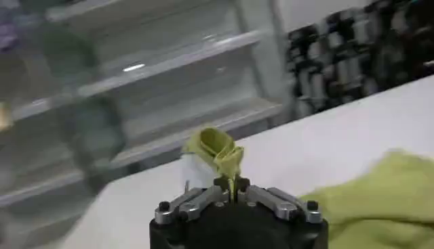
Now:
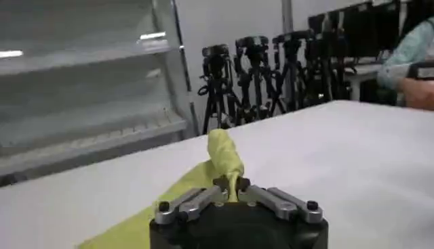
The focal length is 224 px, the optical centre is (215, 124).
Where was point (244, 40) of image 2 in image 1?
[333, 16]
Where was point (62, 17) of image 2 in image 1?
[169, 25]
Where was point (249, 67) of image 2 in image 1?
[340, 44]
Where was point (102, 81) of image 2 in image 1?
[202, 77]
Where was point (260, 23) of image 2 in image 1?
out of view
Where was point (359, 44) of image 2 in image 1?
out of view
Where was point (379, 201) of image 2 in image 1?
out of view
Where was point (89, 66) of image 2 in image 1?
[190, 65]
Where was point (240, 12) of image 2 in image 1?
out of view
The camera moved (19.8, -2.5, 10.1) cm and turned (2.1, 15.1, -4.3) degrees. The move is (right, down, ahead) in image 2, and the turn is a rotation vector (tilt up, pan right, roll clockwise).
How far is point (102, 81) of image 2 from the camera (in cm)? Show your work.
In image 1: (202, 77)
Lens distortion: small
With the camera's turn undone = (202, 77) rotated by (-2.1, -15.1, 4.3) degrees = (144, 80)
Disparity in x = 144 - 102 = 42 px
Pixels from centre = 144 - 215 = -71 px
Depth = (focal length * move right - pixels from centre * move ahead) / disparity = (224 * 19.8 - (-71) * 10.1) / 42 = (4435.2 - (-717.1)) / 42 = 5152.3 / 42 = 122.7 cm
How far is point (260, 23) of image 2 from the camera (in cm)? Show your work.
In image 1: out of view, so can't triangulate
Depth ~ 166.6 cm
